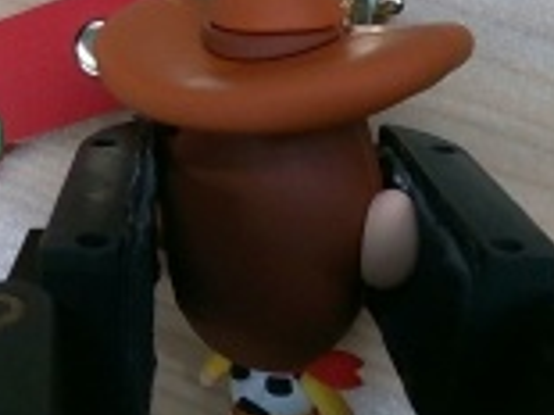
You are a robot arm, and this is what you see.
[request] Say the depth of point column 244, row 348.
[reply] 3.4 inches
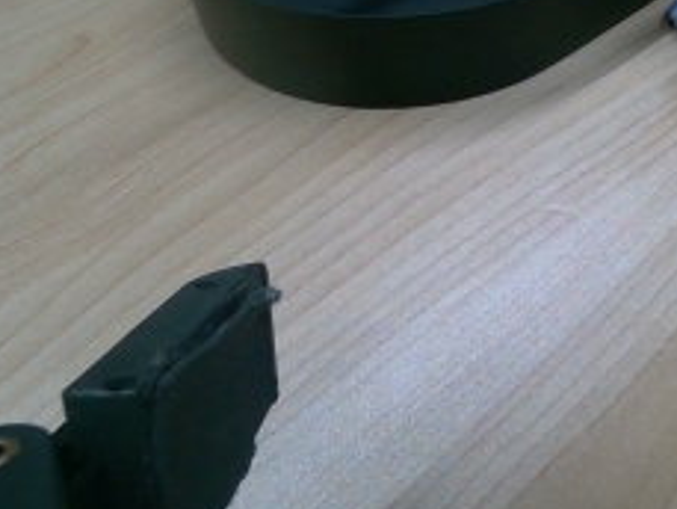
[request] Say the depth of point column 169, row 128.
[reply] 8.1 inches
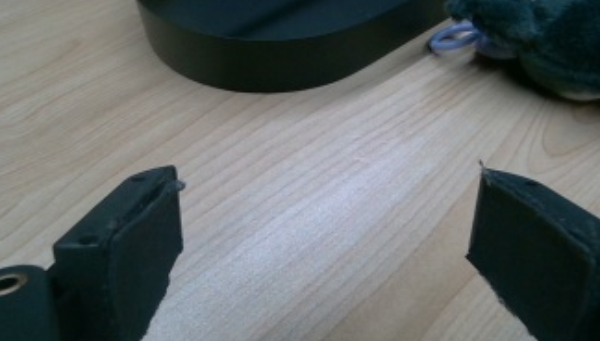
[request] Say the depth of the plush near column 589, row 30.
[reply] 6.7 inches
